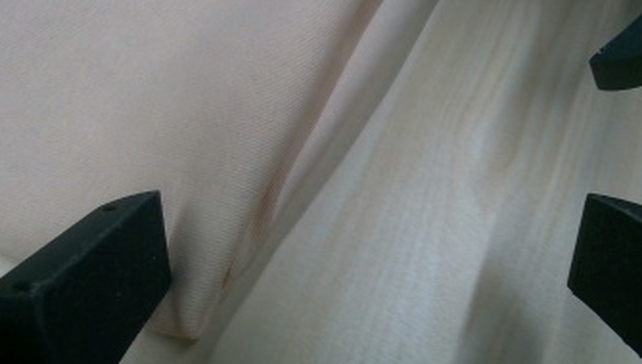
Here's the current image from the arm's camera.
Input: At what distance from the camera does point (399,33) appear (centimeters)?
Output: 14.1 cm
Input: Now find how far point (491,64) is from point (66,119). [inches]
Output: 5.1 in
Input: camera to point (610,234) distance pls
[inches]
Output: 2.8 in
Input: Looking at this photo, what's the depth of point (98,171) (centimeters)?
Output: 9.9 cm
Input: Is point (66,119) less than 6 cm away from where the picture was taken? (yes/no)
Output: no
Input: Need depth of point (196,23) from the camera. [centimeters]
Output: 11.5 cm
